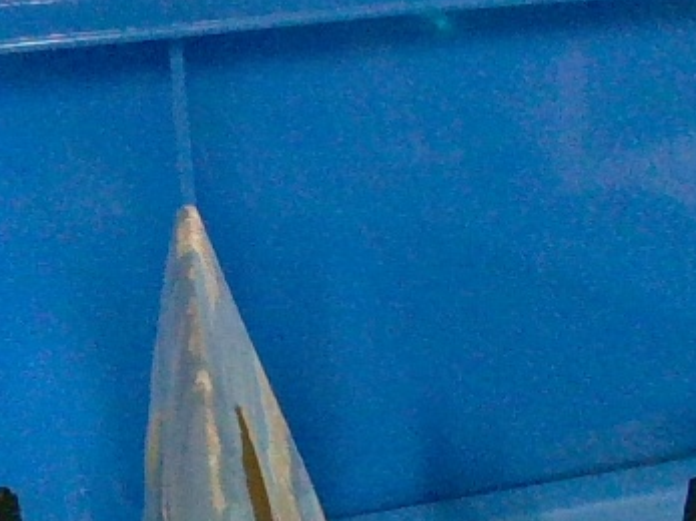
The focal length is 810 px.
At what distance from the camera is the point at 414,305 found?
0.717 feet

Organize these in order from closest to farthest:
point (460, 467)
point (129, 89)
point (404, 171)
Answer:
point (129, 89)
point (404, 171)
point (460, 467)

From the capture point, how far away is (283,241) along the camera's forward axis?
0.200 meters

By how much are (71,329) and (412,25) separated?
0.107m

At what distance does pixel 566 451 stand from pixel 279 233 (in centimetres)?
12.2

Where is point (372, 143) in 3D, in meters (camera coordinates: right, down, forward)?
(0.005, -0.028, 0.195)

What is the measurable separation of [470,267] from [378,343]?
0.032 metres

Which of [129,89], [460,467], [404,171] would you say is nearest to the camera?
[129,89]

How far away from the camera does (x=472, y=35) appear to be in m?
0.190

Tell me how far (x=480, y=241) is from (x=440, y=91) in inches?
1.70

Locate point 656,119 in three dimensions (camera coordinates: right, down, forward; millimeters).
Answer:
(78, -36, 215)

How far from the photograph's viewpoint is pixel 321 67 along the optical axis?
0.183 metres

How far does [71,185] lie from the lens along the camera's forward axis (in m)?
0.177

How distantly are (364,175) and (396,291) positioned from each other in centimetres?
3.5

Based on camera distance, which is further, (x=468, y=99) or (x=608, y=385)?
(x=608, y=385)

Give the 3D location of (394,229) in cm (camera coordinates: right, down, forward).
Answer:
(1.1, -0.8, 20.7)

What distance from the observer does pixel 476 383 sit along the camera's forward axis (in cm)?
23.5

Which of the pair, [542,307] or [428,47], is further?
[542,307]

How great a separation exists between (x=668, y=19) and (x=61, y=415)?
180 millimetres

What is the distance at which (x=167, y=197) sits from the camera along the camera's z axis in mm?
185

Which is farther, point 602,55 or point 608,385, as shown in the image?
point 608,385

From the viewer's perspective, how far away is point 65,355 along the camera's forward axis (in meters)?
0.194

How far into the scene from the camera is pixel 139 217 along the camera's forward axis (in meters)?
0.185
